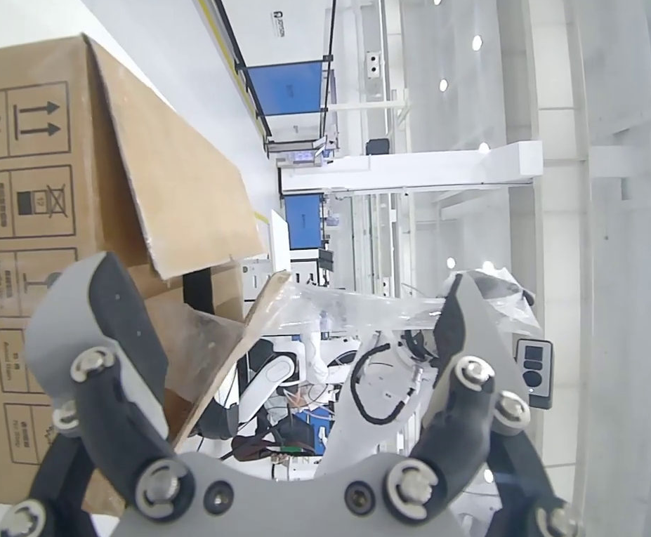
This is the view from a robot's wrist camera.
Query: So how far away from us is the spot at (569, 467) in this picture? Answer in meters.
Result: 4.856 m.
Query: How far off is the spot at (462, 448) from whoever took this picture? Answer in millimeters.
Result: 69 mm.
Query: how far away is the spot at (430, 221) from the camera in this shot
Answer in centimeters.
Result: About 738.6 cm.
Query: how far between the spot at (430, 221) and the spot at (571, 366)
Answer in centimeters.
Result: That's roughly 370.8 cm.
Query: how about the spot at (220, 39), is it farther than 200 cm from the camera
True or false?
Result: True
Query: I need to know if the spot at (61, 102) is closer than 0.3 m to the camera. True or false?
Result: True
